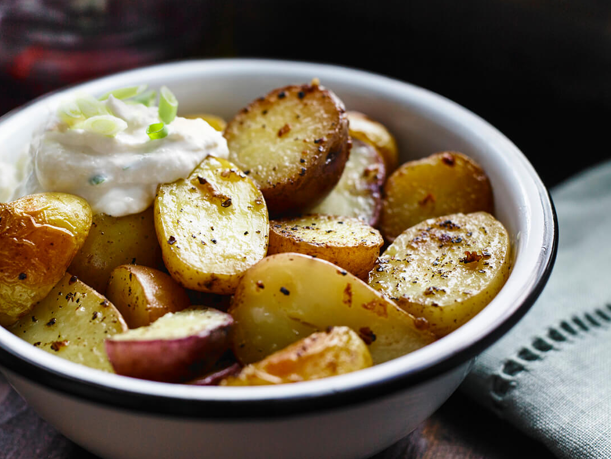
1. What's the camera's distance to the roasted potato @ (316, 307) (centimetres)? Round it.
29
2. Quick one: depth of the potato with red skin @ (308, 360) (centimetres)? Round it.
27
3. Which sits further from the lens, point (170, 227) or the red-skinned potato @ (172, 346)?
point (170, 227)
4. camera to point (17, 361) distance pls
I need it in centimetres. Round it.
27
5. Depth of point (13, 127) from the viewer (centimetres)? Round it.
37
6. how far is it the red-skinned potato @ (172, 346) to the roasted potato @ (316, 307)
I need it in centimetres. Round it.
4
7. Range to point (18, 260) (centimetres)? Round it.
30
